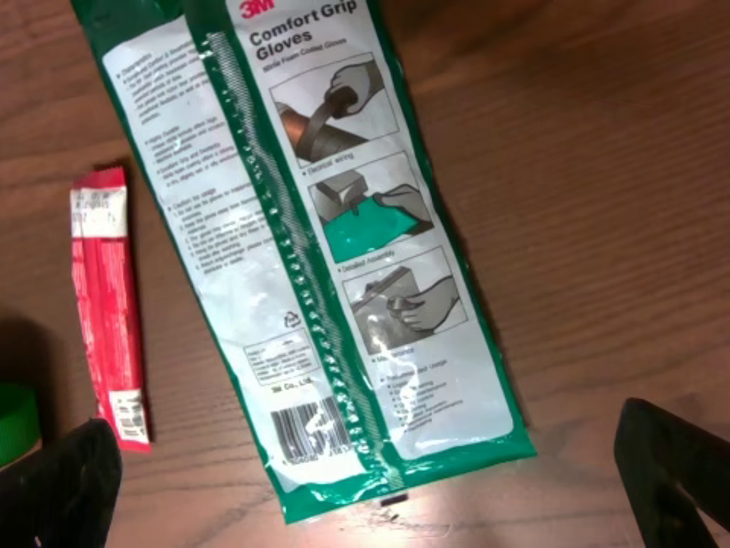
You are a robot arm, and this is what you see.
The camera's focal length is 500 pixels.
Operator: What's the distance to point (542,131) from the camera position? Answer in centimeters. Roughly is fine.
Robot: 24
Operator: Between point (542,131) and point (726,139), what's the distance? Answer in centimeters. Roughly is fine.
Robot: 8
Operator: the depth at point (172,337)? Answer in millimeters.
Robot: 266
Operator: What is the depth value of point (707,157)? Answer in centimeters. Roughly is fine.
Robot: 23
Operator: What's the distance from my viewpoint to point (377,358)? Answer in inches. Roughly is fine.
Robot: 9
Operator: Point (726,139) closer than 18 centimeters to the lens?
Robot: no
